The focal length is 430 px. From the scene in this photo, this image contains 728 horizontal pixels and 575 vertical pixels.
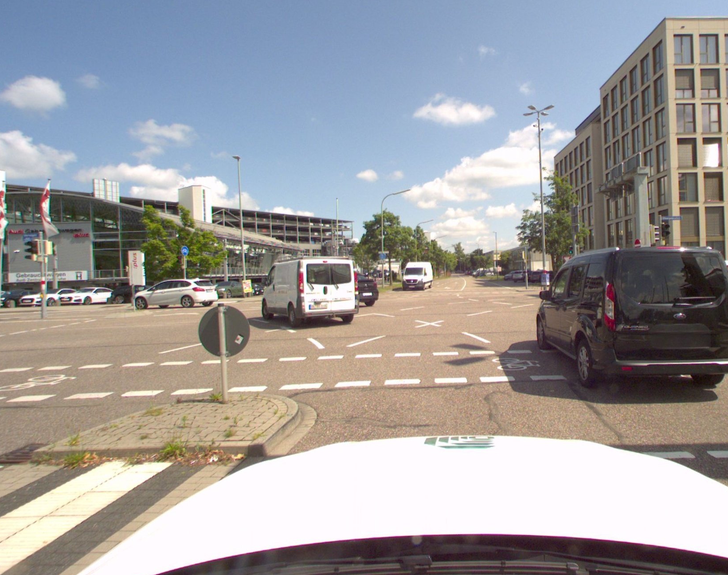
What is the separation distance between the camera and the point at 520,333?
963 centimetres

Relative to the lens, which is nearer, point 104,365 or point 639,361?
point 639,361

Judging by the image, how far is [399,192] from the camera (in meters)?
40.9

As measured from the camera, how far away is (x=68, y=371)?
875 centimetres

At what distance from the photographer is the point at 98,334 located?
14.1 meters

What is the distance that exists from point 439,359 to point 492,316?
651 cm

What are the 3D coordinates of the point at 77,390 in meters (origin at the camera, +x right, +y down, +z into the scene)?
(-3.96, 1.45, 7.22)

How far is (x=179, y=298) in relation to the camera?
25361 mm

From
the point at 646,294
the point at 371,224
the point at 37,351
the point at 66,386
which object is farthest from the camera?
the point at 371,224

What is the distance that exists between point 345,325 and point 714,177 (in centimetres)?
4471

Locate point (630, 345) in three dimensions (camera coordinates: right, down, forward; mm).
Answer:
(2951, 650, 4292)

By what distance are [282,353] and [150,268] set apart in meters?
27.7

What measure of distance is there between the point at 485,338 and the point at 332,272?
7.02 m

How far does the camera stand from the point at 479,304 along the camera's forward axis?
17321mm

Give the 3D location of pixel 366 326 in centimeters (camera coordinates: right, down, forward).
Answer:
(18, 109, 1239)

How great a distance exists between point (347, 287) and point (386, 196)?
29722 mm

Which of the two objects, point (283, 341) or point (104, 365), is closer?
point (104, 365)

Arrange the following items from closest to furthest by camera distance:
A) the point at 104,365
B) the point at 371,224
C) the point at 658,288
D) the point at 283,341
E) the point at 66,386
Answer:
the point at 658,288 < the point at 66,386 < the point at 104,365 < the point at 283,341 < the point at 371,224

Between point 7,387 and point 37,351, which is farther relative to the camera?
point 37,351

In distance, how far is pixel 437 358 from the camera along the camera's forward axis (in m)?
7.52

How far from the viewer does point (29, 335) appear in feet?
49.4

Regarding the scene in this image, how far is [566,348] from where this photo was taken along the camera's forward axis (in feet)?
20.5

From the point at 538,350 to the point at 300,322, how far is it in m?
7.09
